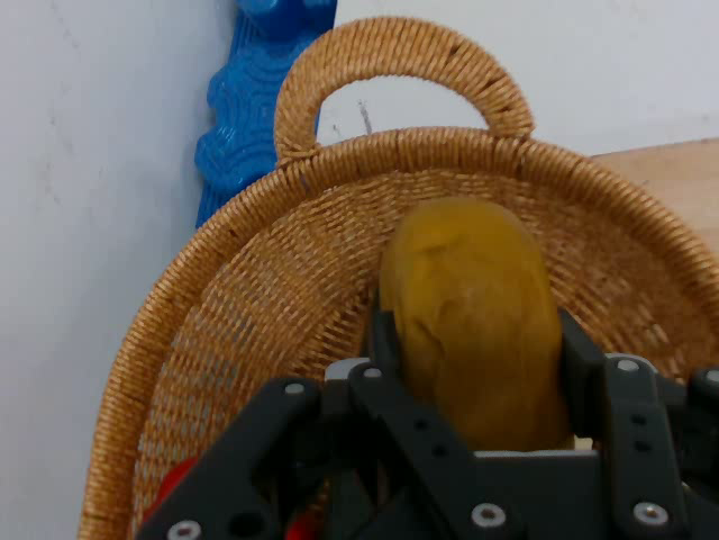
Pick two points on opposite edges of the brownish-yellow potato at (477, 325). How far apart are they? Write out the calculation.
True size ≈ 4.0 cm
Edge pixels: (399, 336), (557, 315)
Size in pixels = √((557 - 399)² + (336 - 315)²) = 159 px
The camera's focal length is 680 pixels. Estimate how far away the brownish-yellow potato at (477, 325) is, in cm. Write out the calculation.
Distance from the camera = focal length · true size / size in pixels = 680 · 4.0 / 159 = 17.1 cm
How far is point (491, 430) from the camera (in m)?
0.162
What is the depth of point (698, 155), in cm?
31.2
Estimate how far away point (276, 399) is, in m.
0.137
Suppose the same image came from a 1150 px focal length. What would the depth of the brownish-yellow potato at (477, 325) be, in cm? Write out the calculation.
Distance from the camera = focal length · true size / size in pixels = 1150 · 4.0 / 159 = 28.9 cm
